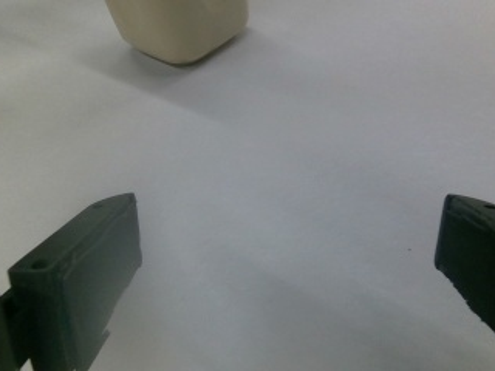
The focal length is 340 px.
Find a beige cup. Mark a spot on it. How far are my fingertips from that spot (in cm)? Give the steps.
Where the fingertips would meet: pixel (282, 204), depth ≈ 11.2 cm
Beige cup: pixel (175, 28), depth ≈ 21.0 cm
Ahead = object depth - fingertip depth = 21.0 - 11.2 = 9.8 cm
Right of the fingertips ≈ -5.9 cm
Down from the fingertips ≈ -10.5 cm
Total distance = √(ahead² + right² + down²) = √(9.8² + (-5.9)² + (-10.5)²) = 15.5 cm
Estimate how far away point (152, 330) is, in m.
0.126
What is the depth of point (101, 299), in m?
0.073
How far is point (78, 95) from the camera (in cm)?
23.0
